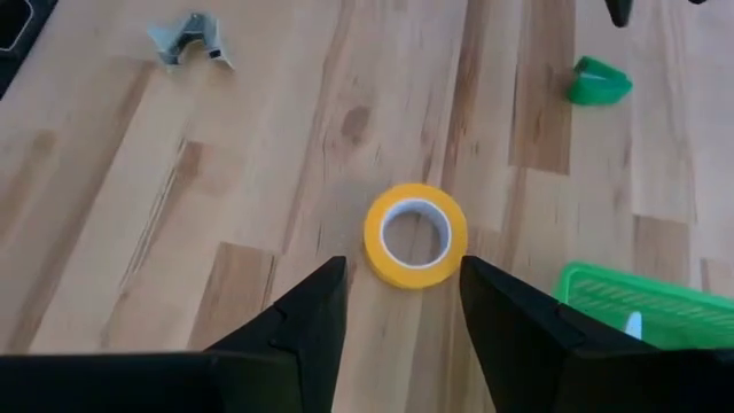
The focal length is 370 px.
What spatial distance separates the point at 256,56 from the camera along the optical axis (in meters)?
0.281

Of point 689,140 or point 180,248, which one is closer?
point 180,248

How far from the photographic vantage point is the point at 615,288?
0.187 metres

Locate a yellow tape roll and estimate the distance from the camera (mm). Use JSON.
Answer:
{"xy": [415, 234], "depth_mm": 244}

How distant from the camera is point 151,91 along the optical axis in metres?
0.270

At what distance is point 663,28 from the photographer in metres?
0.301

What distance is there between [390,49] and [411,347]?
21.5 centimetres

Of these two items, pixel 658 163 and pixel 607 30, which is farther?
pixel 607 30

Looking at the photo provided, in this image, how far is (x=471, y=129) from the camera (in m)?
0.268

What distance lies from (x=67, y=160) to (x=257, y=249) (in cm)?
14.9

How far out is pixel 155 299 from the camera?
0.746ft

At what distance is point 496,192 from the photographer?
0.834 feet

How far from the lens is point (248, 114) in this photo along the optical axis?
0.875ft

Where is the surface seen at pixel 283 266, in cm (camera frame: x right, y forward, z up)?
(-5.8, 23.6, -3.8)

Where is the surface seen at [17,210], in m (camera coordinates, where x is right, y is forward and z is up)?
(-0.234, 0.241, -0.003)

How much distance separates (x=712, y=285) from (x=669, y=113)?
12.7 centimetres

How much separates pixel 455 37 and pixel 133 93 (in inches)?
9.70
